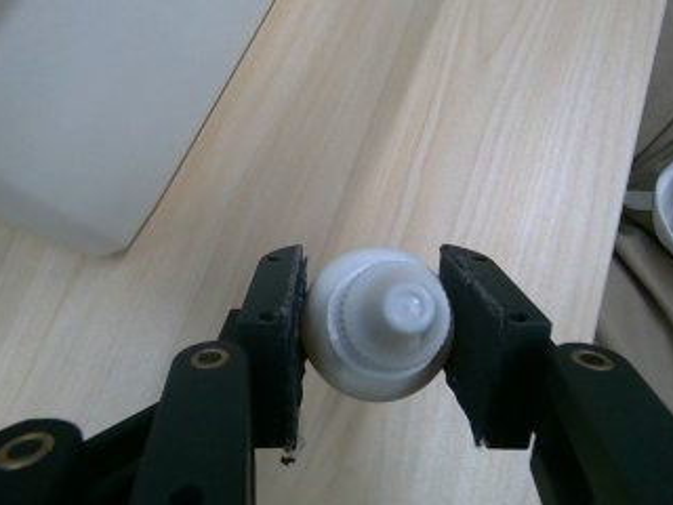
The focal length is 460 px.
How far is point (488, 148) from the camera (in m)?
0.187
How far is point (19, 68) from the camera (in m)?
0.091
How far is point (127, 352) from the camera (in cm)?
16.7
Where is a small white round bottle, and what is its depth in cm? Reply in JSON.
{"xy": [381, 325], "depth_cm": 7.8}
